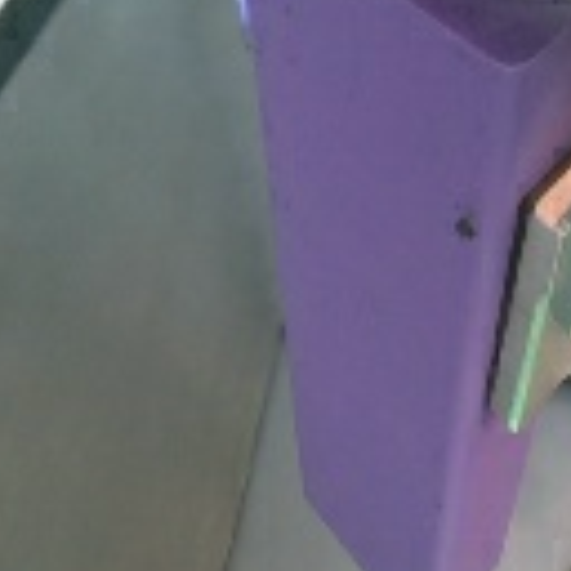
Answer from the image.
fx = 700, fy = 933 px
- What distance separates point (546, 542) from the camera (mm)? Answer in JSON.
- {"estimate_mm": 416}
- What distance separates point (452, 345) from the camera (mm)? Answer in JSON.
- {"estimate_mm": 132}
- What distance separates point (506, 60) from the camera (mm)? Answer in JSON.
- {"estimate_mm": 99}
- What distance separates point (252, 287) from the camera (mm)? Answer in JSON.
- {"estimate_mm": 502}
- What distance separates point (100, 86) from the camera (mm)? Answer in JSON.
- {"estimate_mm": 450}
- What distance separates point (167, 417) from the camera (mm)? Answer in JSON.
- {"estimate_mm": 409}
